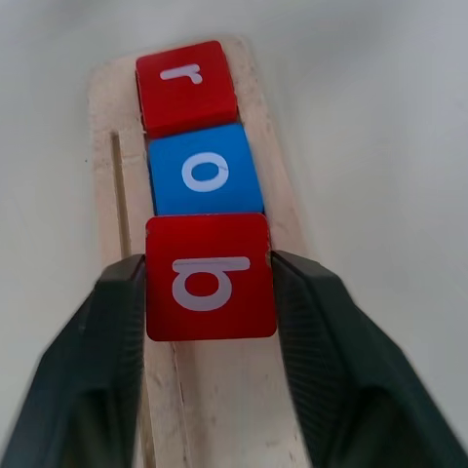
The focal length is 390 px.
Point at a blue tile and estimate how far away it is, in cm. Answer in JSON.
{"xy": [202, 170], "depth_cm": 11.7}
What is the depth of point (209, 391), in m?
0.10
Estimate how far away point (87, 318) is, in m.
0.07
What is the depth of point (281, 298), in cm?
9.1
